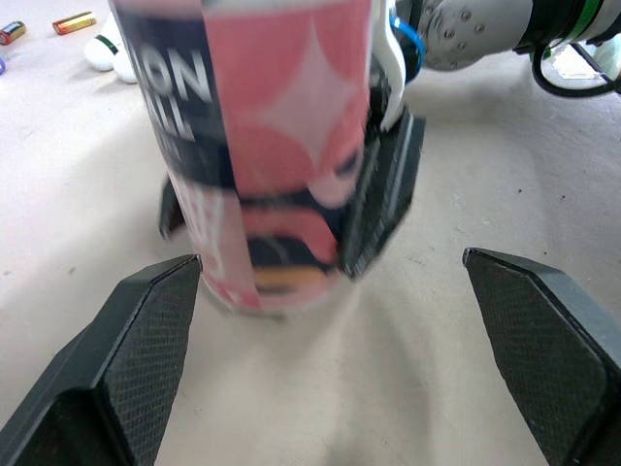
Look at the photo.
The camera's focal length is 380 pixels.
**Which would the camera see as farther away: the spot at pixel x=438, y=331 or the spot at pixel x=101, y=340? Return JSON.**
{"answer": "spot at pixel x=438, y=331"}

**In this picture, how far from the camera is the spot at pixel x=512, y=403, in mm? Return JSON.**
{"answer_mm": 109}

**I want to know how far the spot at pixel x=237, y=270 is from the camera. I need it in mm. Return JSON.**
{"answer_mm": 122}

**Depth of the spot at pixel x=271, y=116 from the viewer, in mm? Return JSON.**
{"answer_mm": 85}

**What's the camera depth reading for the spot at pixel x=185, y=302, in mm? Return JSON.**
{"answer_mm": 93}

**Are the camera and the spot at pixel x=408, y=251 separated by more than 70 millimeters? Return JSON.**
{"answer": true}

